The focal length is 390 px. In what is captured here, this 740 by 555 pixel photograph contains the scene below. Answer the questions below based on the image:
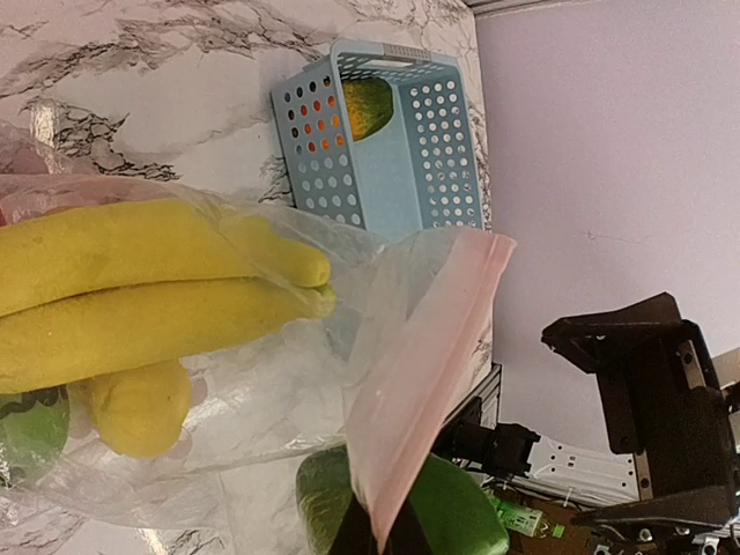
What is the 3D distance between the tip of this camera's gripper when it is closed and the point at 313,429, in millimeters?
272

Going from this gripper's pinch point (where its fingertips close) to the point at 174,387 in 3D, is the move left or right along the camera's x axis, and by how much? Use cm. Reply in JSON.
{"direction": "left", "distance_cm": 10.9}

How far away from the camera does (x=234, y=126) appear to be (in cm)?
27.1

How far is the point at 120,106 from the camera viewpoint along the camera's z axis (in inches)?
7.82

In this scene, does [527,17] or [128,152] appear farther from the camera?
[527,17]

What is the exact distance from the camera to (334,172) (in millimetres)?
276

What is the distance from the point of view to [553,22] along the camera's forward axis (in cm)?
54.7

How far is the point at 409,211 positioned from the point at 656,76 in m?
0.50

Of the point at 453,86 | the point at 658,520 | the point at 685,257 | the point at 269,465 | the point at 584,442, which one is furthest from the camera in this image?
the point at 584,442

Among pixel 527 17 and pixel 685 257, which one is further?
pixel 527 17

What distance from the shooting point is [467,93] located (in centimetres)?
58.3

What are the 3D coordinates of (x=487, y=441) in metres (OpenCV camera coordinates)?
(0.176, 0.249, 0.575)

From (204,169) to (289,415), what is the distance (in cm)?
21.8

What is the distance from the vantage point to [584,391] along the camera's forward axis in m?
0.68

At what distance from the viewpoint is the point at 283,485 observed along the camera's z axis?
33.5cm

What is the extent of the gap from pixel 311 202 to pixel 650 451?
29.4 centimetres

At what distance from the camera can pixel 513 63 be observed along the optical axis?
0.61 metres

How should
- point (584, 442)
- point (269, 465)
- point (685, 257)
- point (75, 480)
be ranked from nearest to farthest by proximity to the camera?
point (75, 480), point (269, 465), point (685, 257), point (584, 442)

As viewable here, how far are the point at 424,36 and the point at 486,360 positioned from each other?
56.5cm

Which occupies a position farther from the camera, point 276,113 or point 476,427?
point 476,427

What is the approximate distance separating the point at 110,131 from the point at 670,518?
1.174 ft

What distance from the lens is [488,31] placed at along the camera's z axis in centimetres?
61.9

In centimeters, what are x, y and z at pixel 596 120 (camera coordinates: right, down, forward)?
(37.5, -28.2, 55.8)

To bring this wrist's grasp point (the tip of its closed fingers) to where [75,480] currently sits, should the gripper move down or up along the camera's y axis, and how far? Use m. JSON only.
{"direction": "down", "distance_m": 0.076}

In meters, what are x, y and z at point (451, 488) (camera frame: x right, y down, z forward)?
(0.025, 0.068, 0.117)

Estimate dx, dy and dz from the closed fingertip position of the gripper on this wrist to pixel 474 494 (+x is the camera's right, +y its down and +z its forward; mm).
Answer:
(32, 17, 23)

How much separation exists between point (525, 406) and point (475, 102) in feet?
2.00
